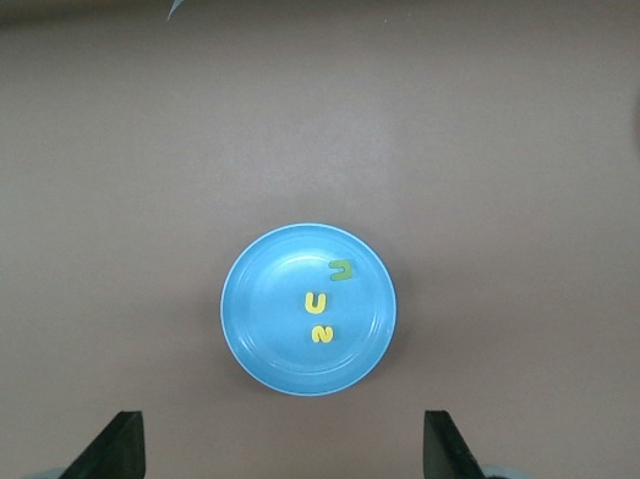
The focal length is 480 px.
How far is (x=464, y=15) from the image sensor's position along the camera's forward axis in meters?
0.544

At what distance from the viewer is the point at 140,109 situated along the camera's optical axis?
545 millimetres

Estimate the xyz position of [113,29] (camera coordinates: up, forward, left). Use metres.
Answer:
(0.242, 0.542, 0.239)

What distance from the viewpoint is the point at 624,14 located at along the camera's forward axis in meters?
0.546

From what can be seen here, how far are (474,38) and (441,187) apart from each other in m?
0.175

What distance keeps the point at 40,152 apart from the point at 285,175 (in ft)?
0.940

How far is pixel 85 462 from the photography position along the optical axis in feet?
0.384

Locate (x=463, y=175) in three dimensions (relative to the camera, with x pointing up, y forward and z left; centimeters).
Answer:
(7.5, 55.3, -16.6)

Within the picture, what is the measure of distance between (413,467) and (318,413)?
5.20 inches

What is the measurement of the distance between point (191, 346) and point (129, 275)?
11.1cm

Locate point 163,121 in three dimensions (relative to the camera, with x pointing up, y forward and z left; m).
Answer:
(0.136, 0.546, 0.181)

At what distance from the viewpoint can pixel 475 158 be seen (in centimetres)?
55.2

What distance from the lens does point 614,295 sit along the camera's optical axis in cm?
56.2

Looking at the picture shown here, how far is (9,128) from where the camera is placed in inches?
21.42

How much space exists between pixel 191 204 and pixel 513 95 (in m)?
0.394

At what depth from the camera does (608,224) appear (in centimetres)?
55.8

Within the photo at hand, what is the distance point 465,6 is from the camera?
54.4cm

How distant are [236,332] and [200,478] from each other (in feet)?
0.622
